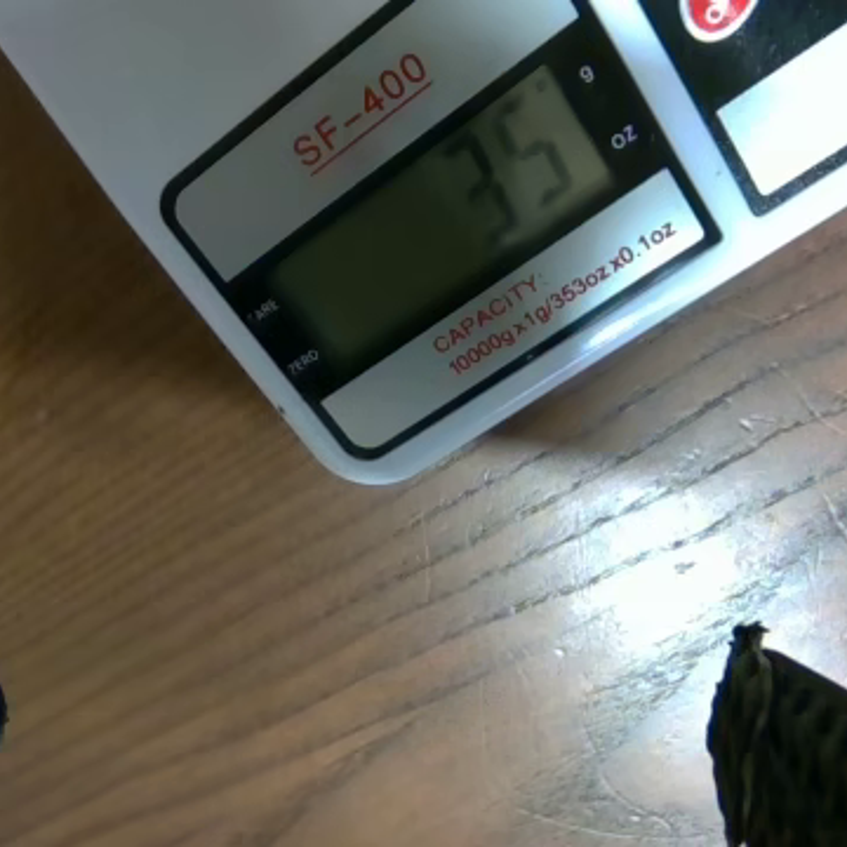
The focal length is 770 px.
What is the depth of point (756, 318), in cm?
13.2
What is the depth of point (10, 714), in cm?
17.6
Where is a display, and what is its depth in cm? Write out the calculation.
Pixel: (514, 172)
Opposite edges: (309, 327), (582, 126)
Apparent size = √((582 - 309)² + (327 - 126)²) = 339 px
Physical size ≈ 5.1 cm
Distance from the camera = focal length · physical size / apparent size = 770 · 5.1 / 339 = 11.6 cm
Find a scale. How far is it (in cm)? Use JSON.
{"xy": [436, 187], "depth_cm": 11.4}
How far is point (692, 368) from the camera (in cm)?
13.6
